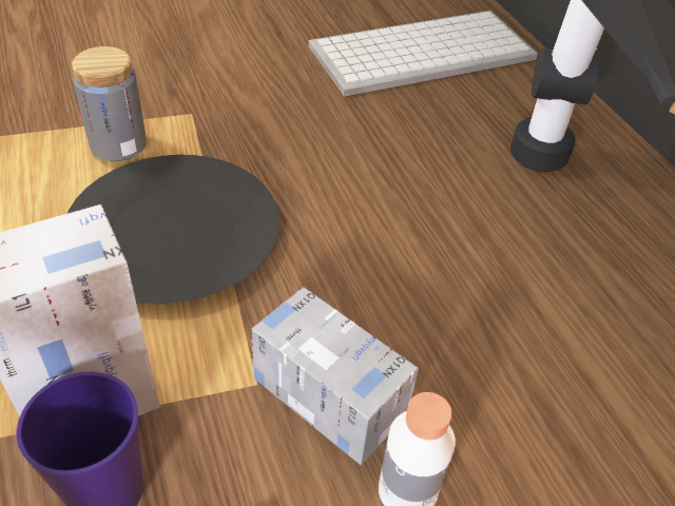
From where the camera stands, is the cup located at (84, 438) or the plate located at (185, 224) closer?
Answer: cup
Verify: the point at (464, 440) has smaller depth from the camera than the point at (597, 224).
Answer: yes
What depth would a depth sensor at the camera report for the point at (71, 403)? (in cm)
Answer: 52.1
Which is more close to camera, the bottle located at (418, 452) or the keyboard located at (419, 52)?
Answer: bottle
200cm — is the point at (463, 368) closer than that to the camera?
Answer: yes
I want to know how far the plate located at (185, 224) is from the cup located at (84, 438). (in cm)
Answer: 27.7
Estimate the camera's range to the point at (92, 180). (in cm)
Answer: 80.9
